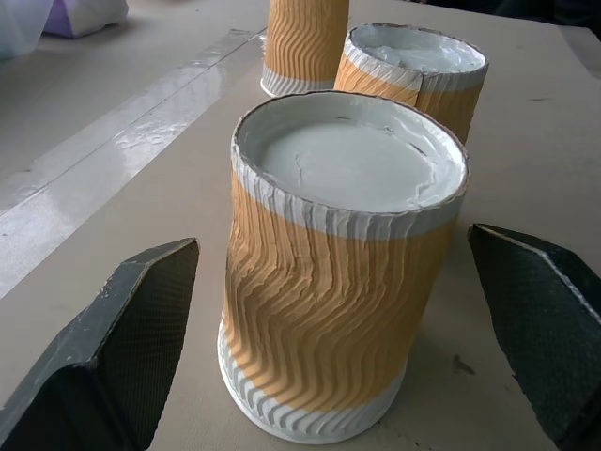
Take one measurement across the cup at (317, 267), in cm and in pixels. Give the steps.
Actual size ≈ 5.0 cm
Opposite edges: (227, 261), (436, 275)
Size in pixels = √((436 - 227)² + (275 - 261)²) = 209 px
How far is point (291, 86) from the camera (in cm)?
26.7
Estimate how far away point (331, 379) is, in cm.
9.2
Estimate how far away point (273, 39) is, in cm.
25.6
